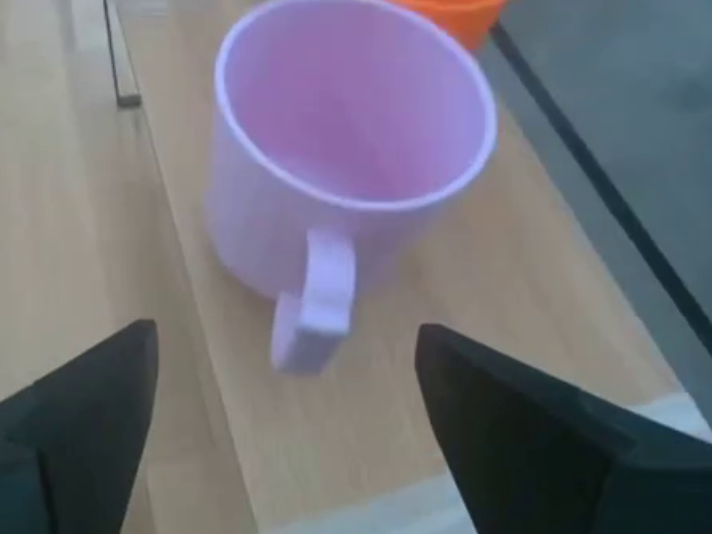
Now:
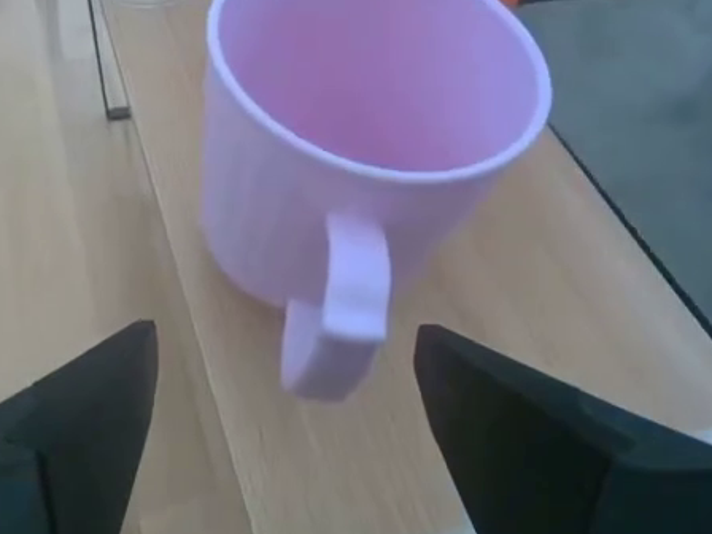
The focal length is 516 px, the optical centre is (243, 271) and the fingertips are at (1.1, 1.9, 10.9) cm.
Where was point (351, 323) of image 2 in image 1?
[323, 320]
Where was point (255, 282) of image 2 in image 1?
[252, 277]
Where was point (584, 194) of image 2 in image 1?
[547, 198]
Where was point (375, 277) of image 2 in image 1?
[343, 285]
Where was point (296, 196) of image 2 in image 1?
[282, 216]
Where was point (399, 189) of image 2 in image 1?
[366, 215]
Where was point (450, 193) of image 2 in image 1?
[407, 219]
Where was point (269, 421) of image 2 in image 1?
[262, 395]
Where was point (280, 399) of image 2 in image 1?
[271, 377]
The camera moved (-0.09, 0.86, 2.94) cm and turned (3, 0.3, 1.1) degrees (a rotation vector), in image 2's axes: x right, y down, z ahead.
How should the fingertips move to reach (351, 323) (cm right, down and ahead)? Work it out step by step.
Same point in image 1: (323, 320)
Lens distortion: small
Without the rotation = (323, 320) rotated by (-3, -0.3, -1.1) degrees = (322, 346)
Shift in x = 322 - 351 = -29 px
Pixels from centre = 322 - 243 = 79 px
Depth = (focal length * move right - pixels from centre * move ahead) / shift = (516 * (-0.09) - 79 * 2.94) / (-29) = (-46.44 - 232.26) / (-29) = -278.7 / (-29) = 9.6 cm
Right of the camera = (x - centre x) * depth / focal length = (351 - 243) * 9.6 / 516 = 2.0 cm
Down from the camera = (y - centre y) * depth / focal length = (323 - 271) * 9.6 / 516 = 1.0 cm
From the fingertips = (right, down, depth) - fingertips = (2.0, 1.0, 9.6) - (1.1, 1.9, 10.9) = (0.9, -0.9, -1.3) cm
Between the fingers? maybe
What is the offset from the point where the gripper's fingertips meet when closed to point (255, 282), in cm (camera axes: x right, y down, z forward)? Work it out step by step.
Same point in image 1: (252, 277)
Lens distortion: small
Without the rotation = (252, 277) rotated by (-3, -0.3, -1.1) degrees = (250, 304)
Shift in y = 304 - 282 = 22 px
Pixels from centre = 304 - 271 = 33 px
Depth = (focal length * move down - pixels from centre * move ahead) / shift = (516 * 0.86 - 33 * 2.94) / 22 = (443.76 - 97.02) / 22 = 346.74 / 22 = 15.8 cm
Right of the camera = (x - centre x) * depth / focal length = (255 - 243) * 15.8 / 516 = 0.4 cm
Down from the camera = (y - centre y) * depth / focal length = (282 - 271) * 15.8 / 516 = 0.3 cm
From the fingertips = (right, down, depth) - fingertips = (0.4, 0.3, 15.8) - (1.1, 1.9, 10.9) = (-0.7, -1.6, 4.9) cm
Between the fingers? no
